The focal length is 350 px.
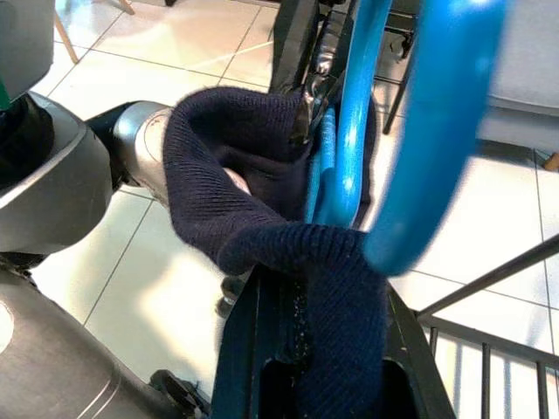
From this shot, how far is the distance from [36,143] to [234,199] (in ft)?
0.562

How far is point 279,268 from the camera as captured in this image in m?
0.070

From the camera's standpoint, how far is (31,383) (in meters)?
0.225

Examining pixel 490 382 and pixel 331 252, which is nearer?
pixel 331 252

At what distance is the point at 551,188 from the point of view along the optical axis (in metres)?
1.016

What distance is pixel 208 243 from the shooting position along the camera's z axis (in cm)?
9.0

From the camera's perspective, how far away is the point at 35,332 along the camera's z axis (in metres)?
0.222

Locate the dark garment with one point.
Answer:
[261,219]

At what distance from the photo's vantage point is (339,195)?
82 mm

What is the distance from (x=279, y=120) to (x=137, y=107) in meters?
0.223

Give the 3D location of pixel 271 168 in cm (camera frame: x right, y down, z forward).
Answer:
(-0.3, -1.2, 11.7)

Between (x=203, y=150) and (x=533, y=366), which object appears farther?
(x=533, y=366)

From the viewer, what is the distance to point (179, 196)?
0.096 m

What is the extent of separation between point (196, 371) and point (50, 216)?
0.688 m

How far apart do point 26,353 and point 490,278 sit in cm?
49.6

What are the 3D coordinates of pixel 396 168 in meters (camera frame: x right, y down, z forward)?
(0.020, -0.006, 0.061)

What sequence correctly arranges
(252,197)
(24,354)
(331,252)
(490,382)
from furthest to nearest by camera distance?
(490,382)
(24,354)
(252,197)
(331,252)

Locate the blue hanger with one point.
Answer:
(354, 130)

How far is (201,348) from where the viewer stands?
2.709ft
